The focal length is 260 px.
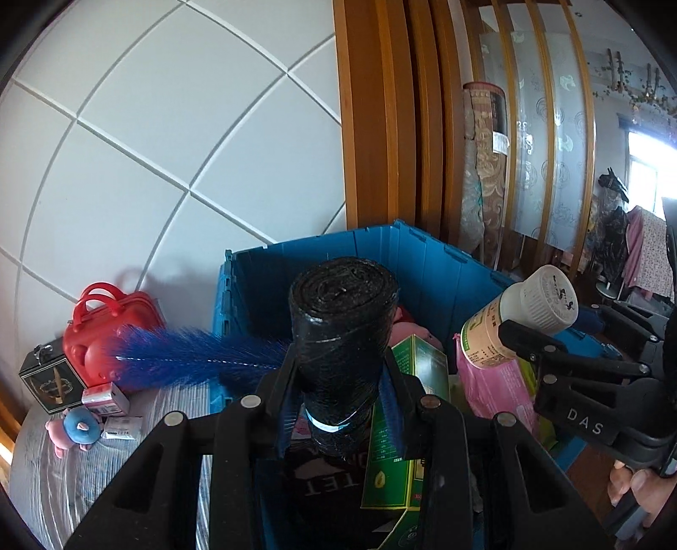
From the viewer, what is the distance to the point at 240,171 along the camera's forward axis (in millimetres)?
656

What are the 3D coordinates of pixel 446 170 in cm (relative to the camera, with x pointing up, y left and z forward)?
(44.6, -42.6, 89.1)

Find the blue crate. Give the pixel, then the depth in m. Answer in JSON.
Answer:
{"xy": [427, 262], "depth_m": 0.508}

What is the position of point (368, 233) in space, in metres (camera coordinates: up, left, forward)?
(0.130, -0.079, 0.657)

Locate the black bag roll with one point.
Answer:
(341, 339)

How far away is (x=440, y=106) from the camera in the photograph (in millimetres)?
739

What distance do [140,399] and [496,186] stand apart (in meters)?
1.598

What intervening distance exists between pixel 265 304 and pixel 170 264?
32.4 centimetres

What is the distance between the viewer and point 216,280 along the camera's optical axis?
743 mm

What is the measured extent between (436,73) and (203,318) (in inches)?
46.70

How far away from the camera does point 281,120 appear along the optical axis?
648mm

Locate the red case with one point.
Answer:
[110, 326]

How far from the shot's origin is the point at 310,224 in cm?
84.2

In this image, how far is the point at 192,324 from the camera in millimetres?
747

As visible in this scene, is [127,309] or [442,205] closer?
[127,309]

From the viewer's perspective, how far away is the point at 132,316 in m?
0.492

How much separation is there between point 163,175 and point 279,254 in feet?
1.313

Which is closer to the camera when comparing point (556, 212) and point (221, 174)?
point (221, 174)

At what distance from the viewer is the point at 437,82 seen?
68.9 cm

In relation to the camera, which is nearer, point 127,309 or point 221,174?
point 127,309
